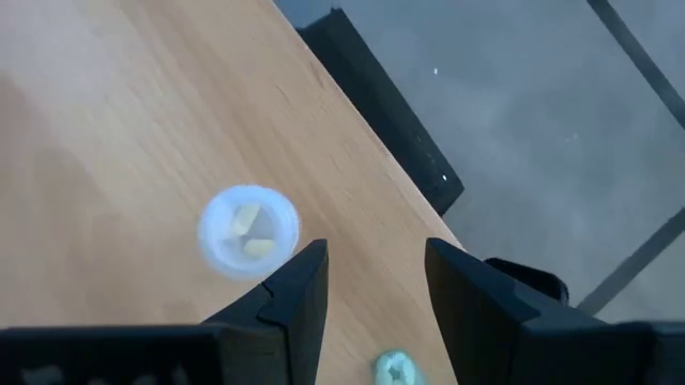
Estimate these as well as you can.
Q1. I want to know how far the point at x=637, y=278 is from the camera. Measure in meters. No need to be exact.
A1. 1.29 meters

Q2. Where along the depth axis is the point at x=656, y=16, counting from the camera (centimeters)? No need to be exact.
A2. 139 centimeters

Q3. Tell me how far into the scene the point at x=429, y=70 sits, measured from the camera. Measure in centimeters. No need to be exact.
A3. 125 centimeters

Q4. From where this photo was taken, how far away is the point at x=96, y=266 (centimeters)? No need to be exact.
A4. 17 centimeters

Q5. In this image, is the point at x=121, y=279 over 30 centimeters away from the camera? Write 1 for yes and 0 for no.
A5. 0

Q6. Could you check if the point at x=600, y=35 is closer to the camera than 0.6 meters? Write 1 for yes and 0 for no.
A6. 0

